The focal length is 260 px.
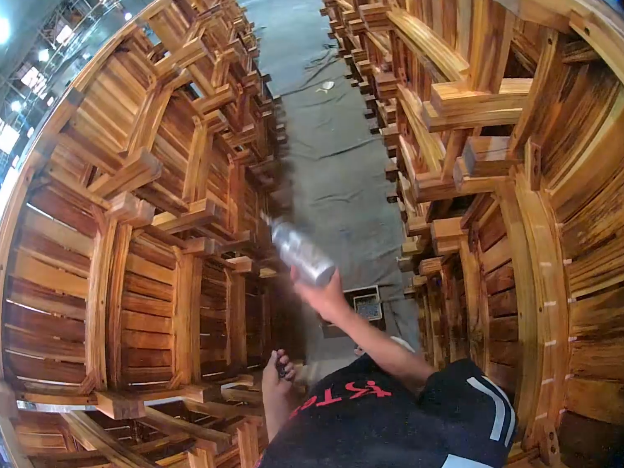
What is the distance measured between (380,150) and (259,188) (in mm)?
1027

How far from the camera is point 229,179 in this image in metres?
1.157

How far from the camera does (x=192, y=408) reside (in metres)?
0.803

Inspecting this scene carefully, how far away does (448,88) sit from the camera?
34.3 cm

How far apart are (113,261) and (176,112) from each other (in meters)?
0.686

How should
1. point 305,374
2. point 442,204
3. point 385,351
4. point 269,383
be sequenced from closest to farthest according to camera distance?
point 385,351 → point 269,383 → point 442,204 → point 305,374

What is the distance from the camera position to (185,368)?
2.025 feet

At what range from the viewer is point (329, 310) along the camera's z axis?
394 millimetres

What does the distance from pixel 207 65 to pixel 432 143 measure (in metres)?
1.238

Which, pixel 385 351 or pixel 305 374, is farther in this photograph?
pixel 305 374

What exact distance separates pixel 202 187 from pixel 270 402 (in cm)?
75.3

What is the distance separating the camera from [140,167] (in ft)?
1.768

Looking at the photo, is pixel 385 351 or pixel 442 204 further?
pixel 442 204

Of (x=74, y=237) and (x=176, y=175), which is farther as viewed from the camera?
(x=176, y=175)

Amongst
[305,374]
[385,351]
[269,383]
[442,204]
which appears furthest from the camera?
[305,374]

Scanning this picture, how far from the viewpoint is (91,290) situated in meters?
0.391

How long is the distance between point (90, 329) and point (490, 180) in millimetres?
808

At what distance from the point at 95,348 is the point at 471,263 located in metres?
0.880

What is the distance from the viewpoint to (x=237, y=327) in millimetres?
1004

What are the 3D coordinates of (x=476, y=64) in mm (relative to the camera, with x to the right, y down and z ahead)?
(272, -267, 278)

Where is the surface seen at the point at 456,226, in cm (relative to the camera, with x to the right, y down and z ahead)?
(35.3, -1.4, 54.9)

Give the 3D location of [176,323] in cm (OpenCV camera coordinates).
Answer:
(-39.9, 27.4, 64.9)

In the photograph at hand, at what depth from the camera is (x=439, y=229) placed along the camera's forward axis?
22.55 inches
